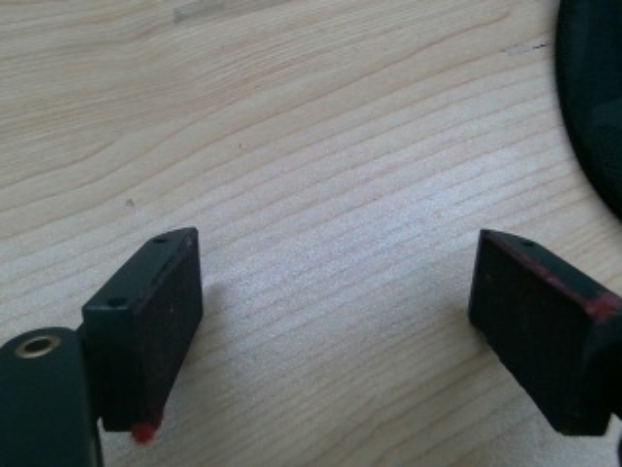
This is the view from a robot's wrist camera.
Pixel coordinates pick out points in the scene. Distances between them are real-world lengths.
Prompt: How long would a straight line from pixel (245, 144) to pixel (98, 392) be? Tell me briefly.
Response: I'd say 87 millimetres.

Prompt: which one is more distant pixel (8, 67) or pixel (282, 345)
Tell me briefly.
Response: The farther one is pixel (8, 67).

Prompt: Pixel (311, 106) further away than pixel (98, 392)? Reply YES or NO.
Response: YES

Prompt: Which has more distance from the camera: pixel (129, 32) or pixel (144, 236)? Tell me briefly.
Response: Pixel (129, 32), I'd say.

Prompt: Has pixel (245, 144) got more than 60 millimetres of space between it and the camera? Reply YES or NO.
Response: YES

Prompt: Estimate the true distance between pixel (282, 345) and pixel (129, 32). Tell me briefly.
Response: Somewhere around 133 millimetres.

